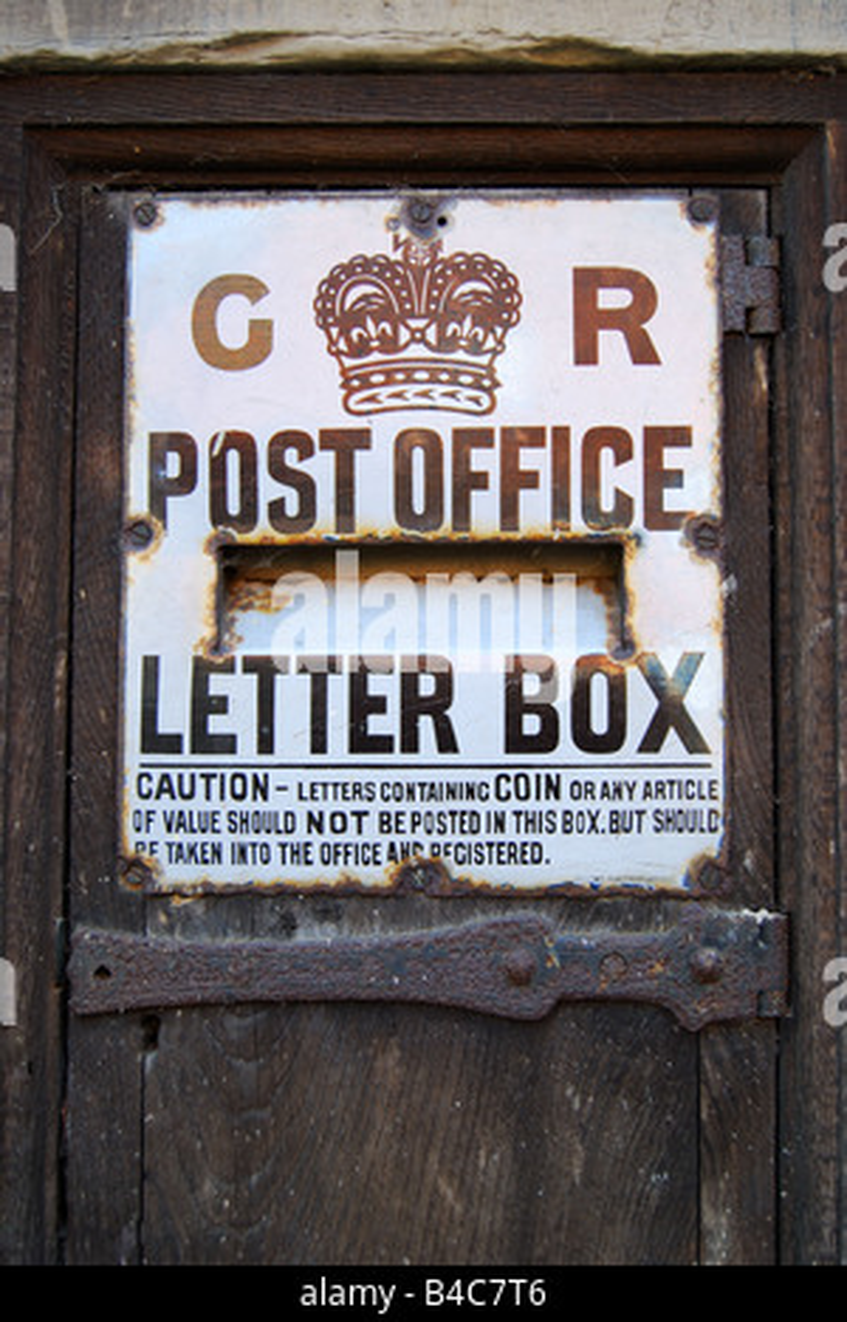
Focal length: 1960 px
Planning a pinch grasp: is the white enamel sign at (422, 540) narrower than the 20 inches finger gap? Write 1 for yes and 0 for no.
1

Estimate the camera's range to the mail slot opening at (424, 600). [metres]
Close to 0.804 metres.

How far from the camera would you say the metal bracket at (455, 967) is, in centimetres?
Somewhere near 78.7 centimetres.

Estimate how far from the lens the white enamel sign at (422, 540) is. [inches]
That's 31.5 inches.

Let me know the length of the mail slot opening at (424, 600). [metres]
Best guess, 0.167 metres.

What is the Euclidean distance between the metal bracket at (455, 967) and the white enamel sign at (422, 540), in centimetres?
Close to 17.3 centimetres.

